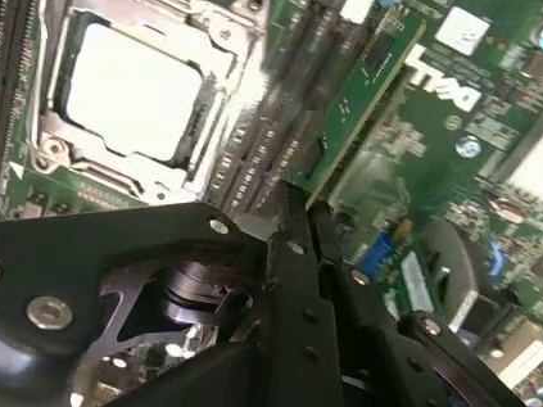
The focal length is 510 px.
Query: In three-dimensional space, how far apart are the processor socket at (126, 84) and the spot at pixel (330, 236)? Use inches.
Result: 4 inches
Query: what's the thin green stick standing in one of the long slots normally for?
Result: Computer memory (RAM)
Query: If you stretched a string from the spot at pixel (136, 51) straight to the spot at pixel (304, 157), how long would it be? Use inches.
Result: 3 inches
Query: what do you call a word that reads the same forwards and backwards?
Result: It's called a palindrome, like "level".
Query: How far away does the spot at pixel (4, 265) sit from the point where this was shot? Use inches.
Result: 3 inches
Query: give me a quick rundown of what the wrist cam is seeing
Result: A close view of a green computer circuit board, with a square metal-framed processor area at upper left and long slots running diagonally beside it. A black gripper with metal screws covers much of the lower part of the frame. Bright glare washes out some of the shiny metal.
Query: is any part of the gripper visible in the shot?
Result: Yes, along the bottom.
